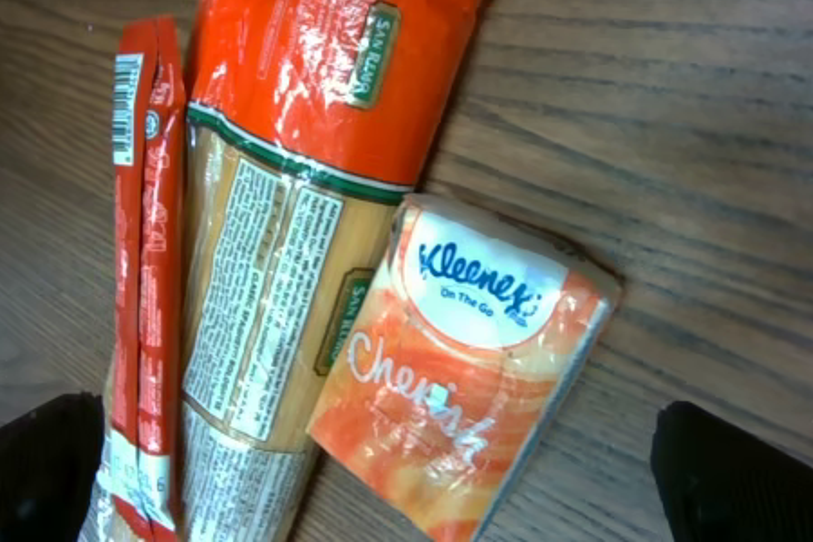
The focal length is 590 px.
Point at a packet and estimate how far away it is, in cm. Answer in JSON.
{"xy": [488, 304], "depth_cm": 12.7}
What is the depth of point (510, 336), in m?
0.125
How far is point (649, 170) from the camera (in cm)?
13.6
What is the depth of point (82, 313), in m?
0.255
